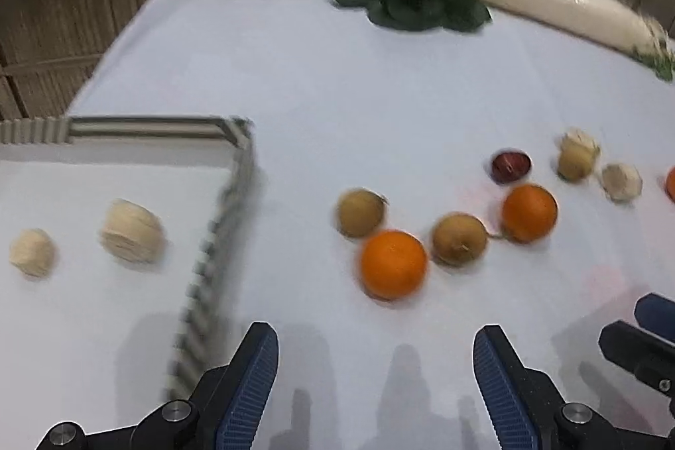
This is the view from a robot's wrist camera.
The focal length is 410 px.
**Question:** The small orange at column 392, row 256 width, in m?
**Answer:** Approx. 0.030 m.

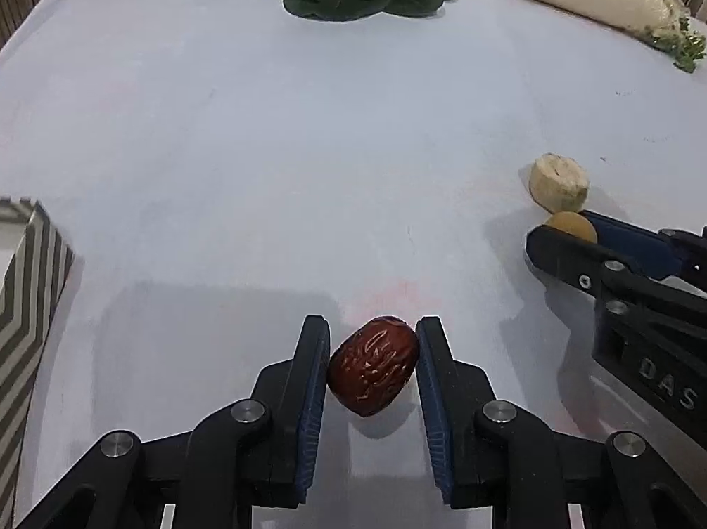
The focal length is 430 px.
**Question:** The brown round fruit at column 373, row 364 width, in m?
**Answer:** Approx. 0.019 m.

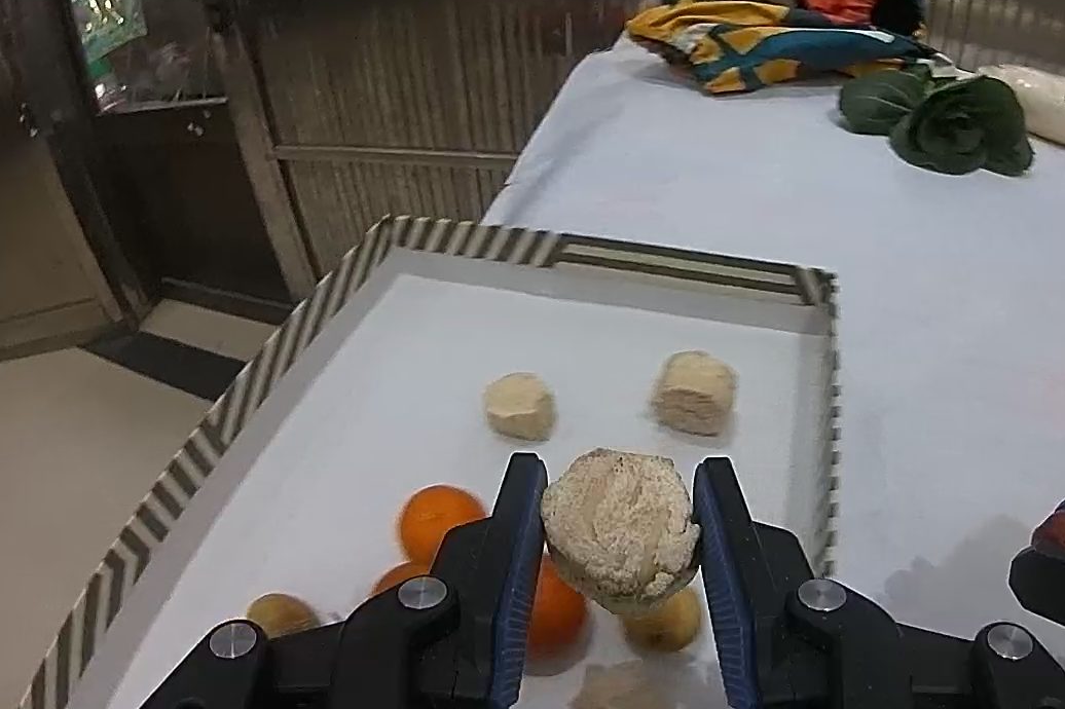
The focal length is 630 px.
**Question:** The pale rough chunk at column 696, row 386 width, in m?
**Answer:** Approx. 0.030 m.

